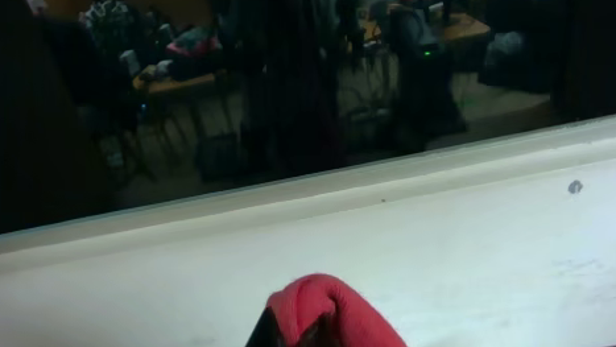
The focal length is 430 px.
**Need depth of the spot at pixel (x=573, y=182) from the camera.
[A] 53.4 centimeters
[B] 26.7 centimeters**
[A] 53.4 centimeters

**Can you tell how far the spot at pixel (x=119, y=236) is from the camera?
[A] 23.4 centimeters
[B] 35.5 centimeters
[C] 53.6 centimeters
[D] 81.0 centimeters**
[C] 53.6 centimeters

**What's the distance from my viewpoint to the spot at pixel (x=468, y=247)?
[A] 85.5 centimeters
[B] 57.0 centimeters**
[B] 57.0 centimeters

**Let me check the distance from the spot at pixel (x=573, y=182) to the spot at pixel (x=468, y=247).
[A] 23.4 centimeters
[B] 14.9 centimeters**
[B] 14.9 centimeters

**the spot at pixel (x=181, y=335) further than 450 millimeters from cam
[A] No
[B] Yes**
[B] Yes

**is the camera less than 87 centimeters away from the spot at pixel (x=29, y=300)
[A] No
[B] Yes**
[B] Yes

